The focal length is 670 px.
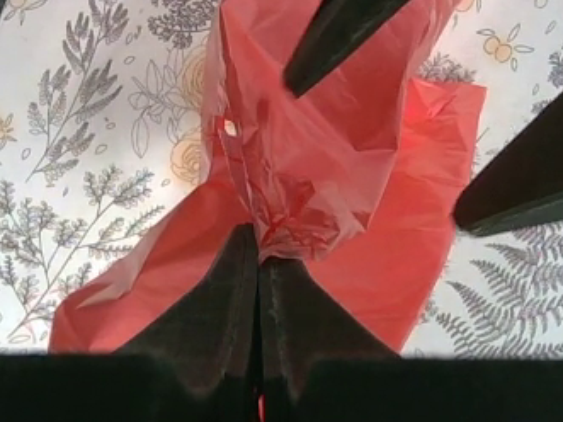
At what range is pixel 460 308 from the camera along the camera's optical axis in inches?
15.77

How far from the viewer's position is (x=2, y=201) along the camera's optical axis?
337mm

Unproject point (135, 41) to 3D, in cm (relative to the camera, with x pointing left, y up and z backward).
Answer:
(7.1, 8.2, -31.5)

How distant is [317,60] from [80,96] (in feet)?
0.696

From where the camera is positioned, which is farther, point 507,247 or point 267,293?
point 507,247

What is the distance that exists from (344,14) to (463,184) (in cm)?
22.2

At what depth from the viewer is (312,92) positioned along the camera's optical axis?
0.170 meters

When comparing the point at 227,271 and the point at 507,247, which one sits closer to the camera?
the point at 227,271

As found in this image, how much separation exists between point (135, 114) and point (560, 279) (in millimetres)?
264

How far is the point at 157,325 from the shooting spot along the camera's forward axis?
9.0 cm

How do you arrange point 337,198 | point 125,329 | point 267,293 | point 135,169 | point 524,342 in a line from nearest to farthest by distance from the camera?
1. point 267,293
2. point 337,198
3. point 125,329
4. point 135,169
5. point 524,342

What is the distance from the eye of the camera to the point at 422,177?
1.079ft

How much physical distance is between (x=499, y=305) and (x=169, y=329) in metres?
0.349

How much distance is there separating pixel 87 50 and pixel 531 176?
23.0 centimetres

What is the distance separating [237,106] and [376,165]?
3.9cm

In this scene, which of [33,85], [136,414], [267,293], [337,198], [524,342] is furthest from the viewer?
[524,342]

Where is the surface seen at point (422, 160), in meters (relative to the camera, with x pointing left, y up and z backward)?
(-0.070, 0.025, -0.331)

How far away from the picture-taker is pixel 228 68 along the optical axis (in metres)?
0.162

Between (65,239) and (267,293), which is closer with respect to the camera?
(267,293)

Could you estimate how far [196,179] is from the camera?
13.64 inches

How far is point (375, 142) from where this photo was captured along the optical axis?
17.3cm

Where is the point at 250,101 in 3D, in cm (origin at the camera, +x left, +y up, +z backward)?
(0.7, 2.6, -15.7)

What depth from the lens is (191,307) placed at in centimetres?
9.7
